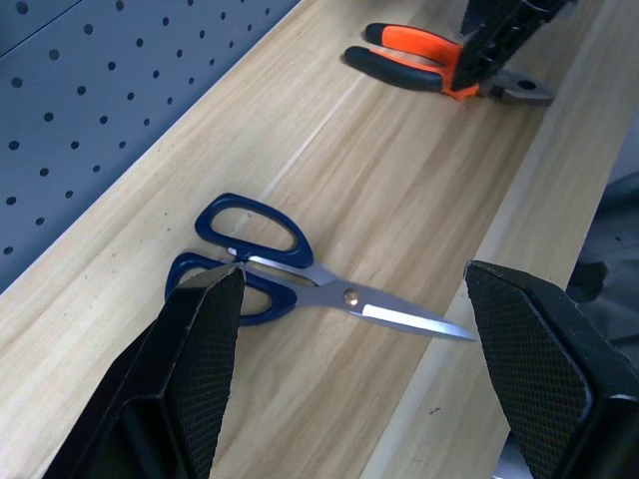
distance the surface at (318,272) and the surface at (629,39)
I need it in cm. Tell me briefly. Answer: The distance is about 32.0 centimetres.
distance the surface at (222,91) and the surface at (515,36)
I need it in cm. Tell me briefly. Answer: The distance is about 21.0 centimetres.
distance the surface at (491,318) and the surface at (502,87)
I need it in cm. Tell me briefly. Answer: The distance is about 24.7 centimetres.
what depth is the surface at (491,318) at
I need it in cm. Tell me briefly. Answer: About 9.0 centimetres.
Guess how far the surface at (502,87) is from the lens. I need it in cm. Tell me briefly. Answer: The surface at (502,87) sits about 28.0 centimetres away.
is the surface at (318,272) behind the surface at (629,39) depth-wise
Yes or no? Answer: No
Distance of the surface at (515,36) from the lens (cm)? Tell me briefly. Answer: 23.4 centimetres from the camera.
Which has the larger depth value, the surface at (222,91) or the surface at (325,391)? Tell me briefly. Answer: The surface at (222,91), by depth.
